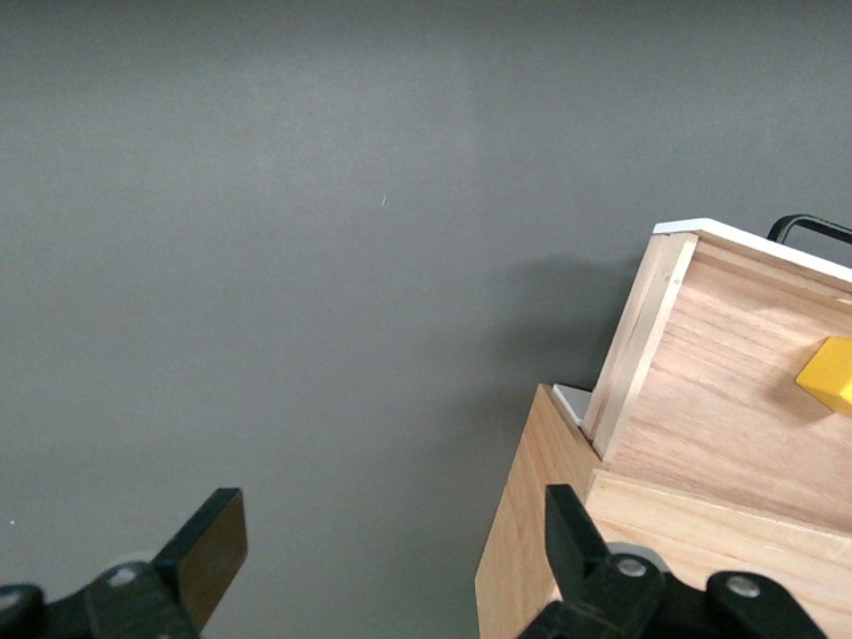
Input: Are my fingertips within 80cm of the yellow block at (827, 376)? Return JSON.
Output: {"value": true}
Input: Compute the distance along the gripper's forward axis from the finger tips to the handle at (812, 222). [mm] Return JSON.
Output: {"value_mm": 238}
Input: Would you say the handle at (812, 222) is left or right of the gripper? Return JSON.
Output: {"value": "right"}
